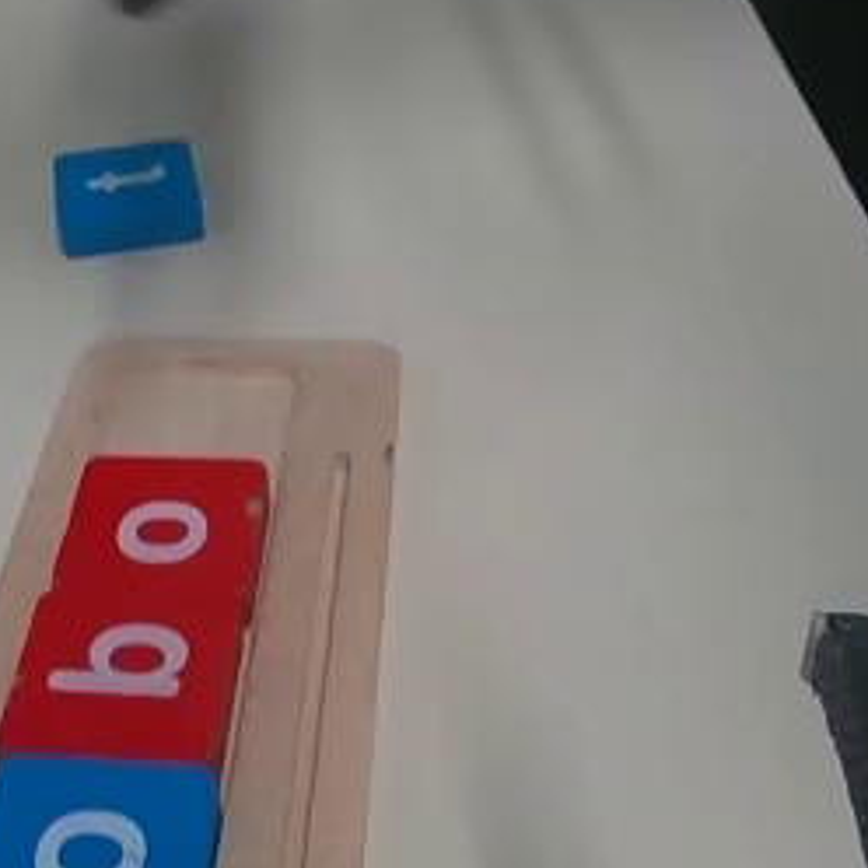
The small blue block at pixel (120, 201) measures 29 mm across.
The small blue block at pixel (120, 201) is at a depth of 288 mm.
